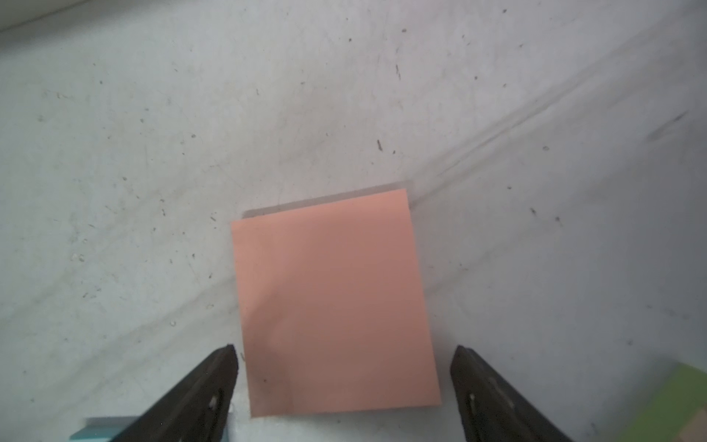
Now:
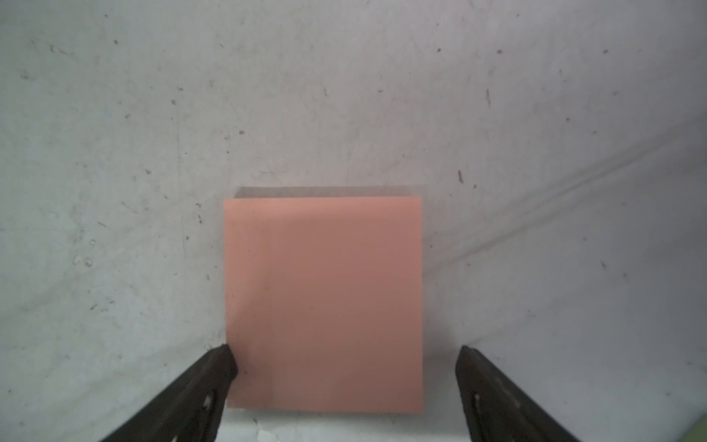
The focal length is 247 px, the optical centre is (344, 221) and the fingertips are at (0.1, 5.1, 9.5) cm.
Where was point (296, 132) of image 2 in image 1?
[236, 128]
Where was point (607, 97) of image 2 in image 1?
[512, 52]
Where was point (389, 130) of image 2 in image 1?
[313, 114]
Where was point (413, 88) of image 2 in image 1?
[330, 75]
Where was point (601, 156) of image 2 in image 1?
[514, 106]
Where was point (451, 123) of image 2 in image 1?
[366, 99]
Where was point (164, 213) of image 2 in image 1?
[136, 211]
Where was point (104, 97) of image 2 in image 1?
[93, 125]
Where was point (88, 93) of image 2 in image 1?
[82, 124]
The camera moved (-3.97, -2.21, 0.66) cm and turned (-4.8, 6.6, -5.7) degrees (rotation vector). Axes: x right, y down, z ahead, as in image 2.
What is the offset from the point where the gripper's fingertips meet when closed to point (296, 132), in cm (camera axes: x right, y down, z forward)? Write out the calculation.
Match in image 1: (236, 128)
Lens distortion: small
With the camera's turn undone = (236, 128) rotated by (4.8, -6.6, 5.7) degrees = (207, 84)
Parallax in x = 207 - 296 = -89 px
Pixels from centre = 207 - 344 = -137 px
Depth = (focal length · move right - pixels from centre · move ahead) / parallax = (247 · (-3.97) - (-137) · 0.66) / (-89) = (-980.59 - (-90.42)) / (-89) = -890.17 / (-89) = 10.0 cm
Right of the camera ≈ -1.9 cm
Down from the camera ≈ -3.4 cm
Offset = (right, down, depth) - fingertips = (-1.9, -3.4, 10.0) - (0.1, 5.1, 9.5) = (-2.0, -8.5, 0.5) cm
Between the fingers? no
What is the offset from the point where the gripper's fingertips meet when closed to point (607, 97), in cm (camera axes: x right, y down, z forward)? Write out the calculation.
Match in image 1: (512, 52)
Lens distortion: small
With the camera's turn undone = (512, 52) rotated by (4.8, -6.6, 5.7) degrees = (498, 50)
Parallax in x = 498 - 607 = -109 px
Pixels from centre = 498 - 344 = 154 px
Depth = (focal length · move right - pixels from centre · move ahead) / parallax = (247 · (-3.97) - 154 · 0.66) / (-109) = (-980.59 - 101.64) / (-109) = -1082.23 / (-109) = 9.9 cm
Right of the camera ≈ 10.6 cm
Down from the camera ≈ -4.6 cm
Offset = (right, down, depth) - fingertips = (10.6, -4.6, 9.9) - (0.1, 5.1, 9.5) = (10.5, -9.7, 0.4) cm
Between the fingers? no
